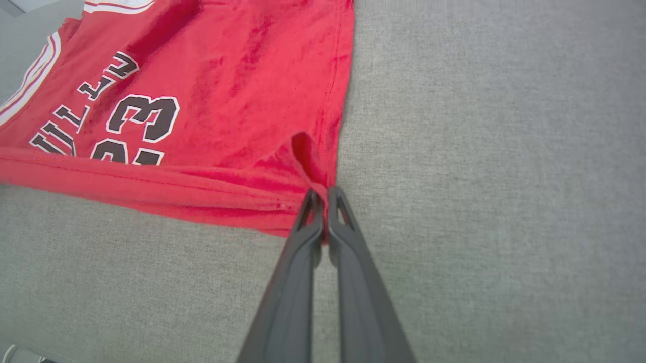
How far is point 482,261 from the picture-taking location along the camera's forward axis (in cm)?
14.7

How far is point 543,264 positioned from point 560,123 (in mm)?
100

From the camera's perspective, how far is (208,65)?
228 millimetres

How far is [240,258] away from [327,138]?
105 mm

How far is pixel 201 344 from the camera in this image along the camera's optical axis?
6.37 inches

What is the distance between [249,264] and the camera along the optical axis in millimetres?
169

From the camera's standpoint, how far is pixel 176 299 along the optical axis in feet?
0.564

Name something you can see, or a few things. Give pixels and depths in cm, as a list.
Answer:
- garment (227, 101): 21.0 cm

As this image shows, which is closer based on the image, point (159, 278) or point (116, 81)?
point (159, 278)

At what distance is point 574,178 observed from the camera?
15.4cm

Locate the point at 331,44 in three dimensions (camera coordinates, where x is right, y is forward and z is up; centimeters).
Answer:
(0.8, 21.6, 11.7)

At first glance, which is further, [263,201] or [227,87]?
[227,87]

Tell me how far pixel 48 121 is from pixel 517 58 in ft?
1.446

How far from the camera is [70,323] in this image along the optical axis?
0.183 metres

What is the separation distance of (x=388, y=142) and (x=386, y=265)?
0.278 ft

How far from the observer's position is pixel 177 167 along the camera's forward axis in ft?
0.616

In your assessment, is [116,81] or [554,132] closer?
[554,132]

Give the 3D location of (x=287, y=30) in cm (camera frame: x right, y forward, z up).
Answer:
(-3.2, 23.3, 14.0)
